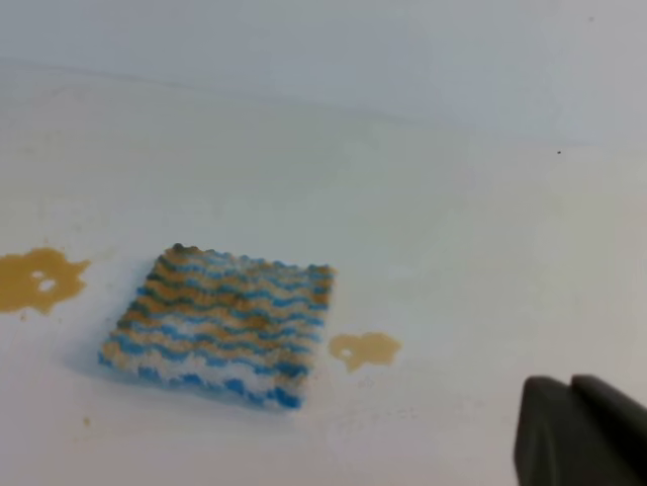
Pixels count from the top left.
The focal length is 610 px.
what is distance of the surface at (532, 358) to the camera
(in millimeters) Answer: About 349 mm.
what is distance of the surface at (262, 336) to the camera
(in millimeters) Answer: About 326 mm.
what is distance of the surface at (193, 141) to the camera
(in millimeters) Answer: About 492 mm.
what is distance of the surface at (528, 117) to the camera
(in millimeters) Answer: About 540 mm.
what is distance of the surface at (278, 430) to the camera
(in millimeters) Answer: About 291 mm.
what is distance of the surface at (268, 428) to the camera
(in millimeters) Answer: About 291 mm.
